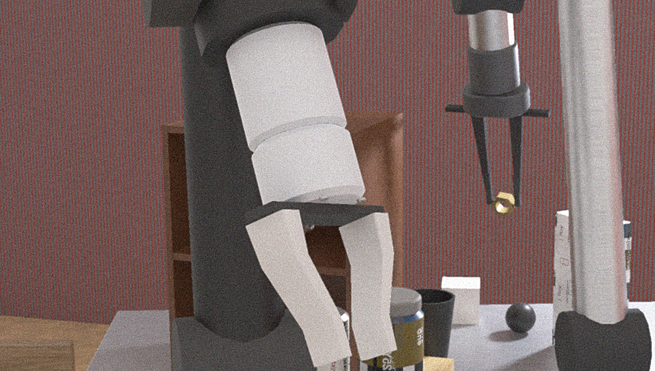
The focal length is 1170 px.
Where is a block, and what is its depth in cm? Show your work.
Pixel: (464, 299)
Opposite edges: (460, 277), (460, 323)
Span in pixels = 323 - 277 = 46 px
Actual span ≈ 6.3 cm
Distance = focal length · actual span / span in pixels = 1170 · 6.3 / 46 = 160.2 cm
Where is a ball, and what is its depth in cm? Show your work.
Pixel: (520, 318)
Opposite edges: (505, 317), (535, 317)
Span in pixels = 535 - 505 = 30 px
Actual span ≈ 3.8 cm
Distance = focal length · actual span / span in pixels = 1170 · 3.8 / 30 = 148.2 cm
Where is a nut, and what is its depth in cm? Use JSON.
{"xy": [501, 209], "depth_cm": 146.2}
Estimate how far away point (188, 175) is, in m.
1.040
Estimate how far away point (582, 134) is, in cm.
108.5
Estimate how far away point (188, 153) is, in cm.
103.7
